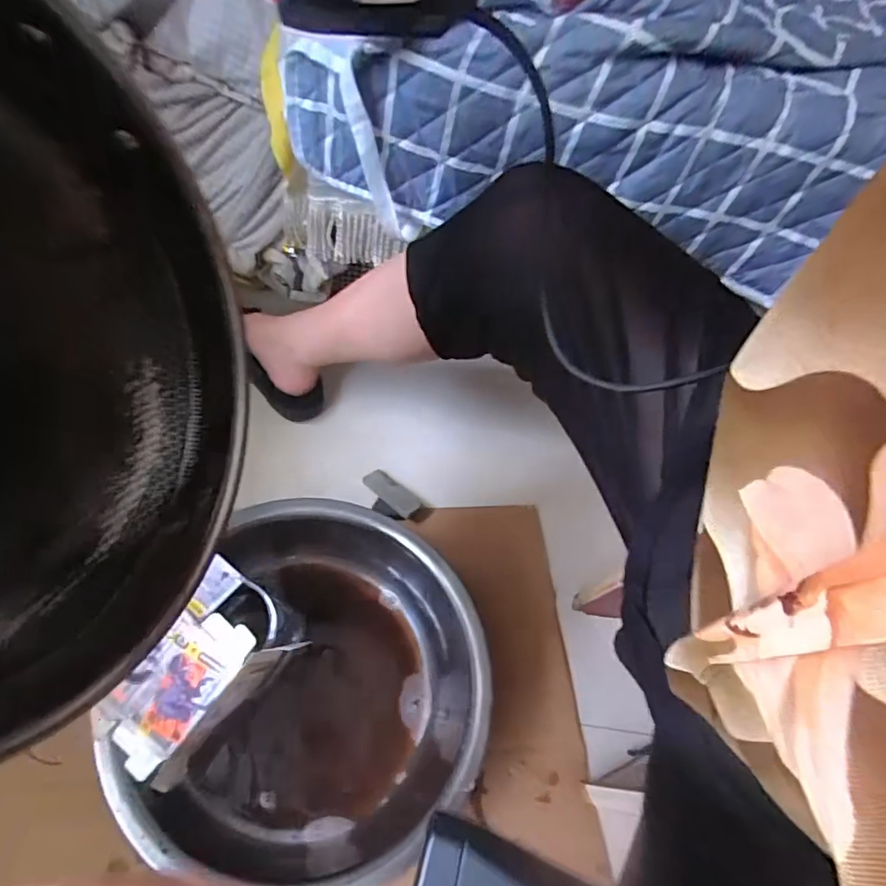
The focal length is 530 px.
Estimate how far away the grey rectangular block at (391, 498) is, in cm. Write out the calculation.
Edges: (362, 477), (420, 519)
True span ~ 9.5 cm
Span in pixels = sqrt((420 - 362)**2 + (519 - 477)**2) = 72 px
Depth = focal length * true span / span in pixels = 530 * 9.5 / 72 = 69.9 cm
